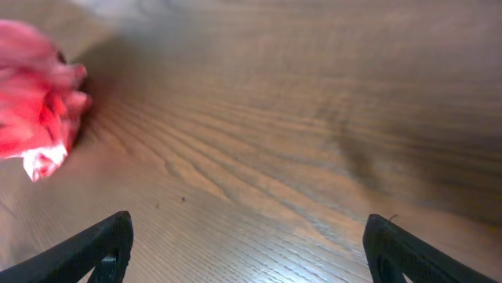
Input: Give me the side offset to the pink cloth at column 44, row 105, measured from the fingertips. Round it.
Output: Left by 30 cm.
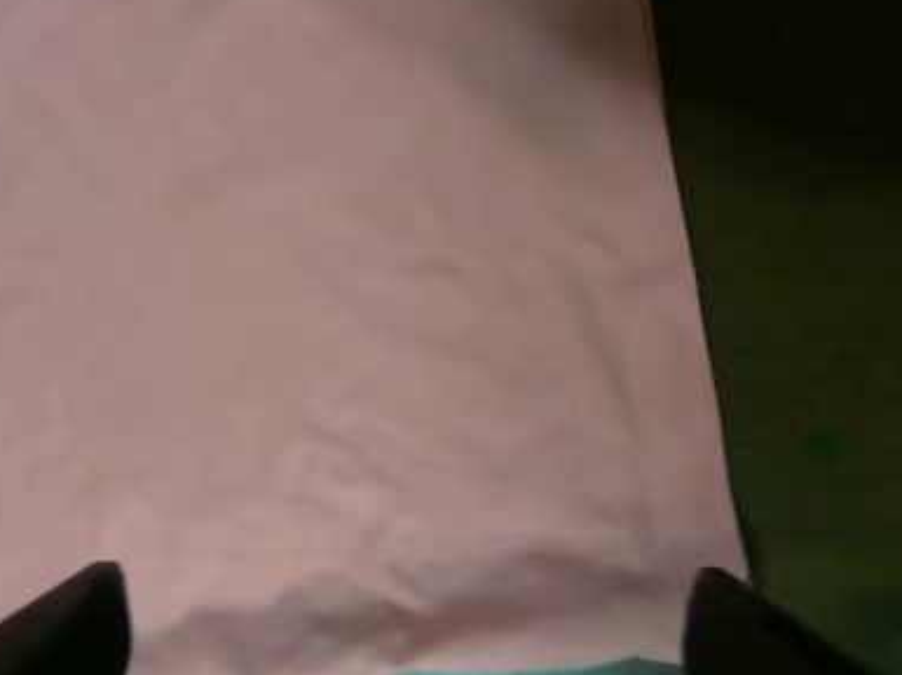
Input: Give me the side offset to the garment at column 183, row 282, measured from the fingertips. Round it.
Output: Left by 7 cm.
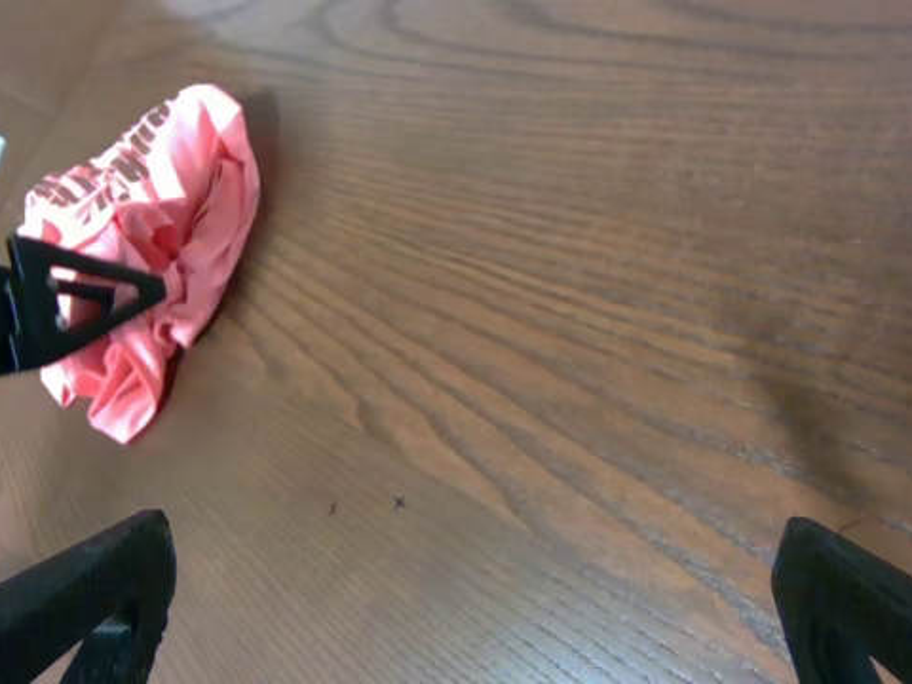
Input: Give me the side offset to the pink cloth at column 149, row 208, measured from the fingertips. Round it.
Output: Left by 22 cm.
